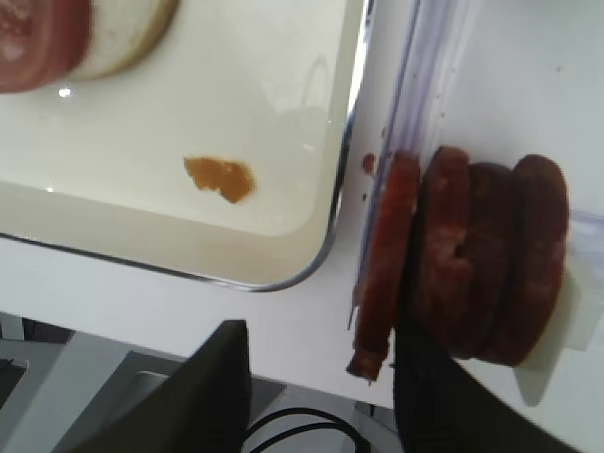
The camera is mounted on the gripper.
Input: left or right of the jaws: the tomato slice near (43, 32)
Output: Left for the tomato slice near (43, 32).
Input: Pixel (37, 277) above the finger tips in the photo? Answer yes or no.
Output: Yes.
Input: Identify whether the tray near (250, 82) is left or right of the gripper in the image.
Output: Easy: left.
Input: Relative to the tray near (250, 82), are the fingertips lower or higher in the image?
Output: The fingertips are lower in the image.
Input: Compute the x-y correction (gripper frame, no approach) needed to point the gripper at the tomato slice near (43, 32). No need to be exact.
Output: You'd move 0.08 metres left and 0.07 metres up.
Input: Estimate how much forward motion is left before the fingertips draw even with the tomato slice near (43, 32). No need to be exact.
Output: I'd say 0.06 metres.
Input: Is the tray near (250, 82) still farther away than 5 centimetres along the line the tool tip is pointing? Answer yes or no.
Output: yes
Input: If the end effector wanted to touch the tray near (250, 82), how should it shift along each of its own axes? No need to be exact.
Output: Move 0.02 metres left, 0.06 metres up and 0.07 metres forward.
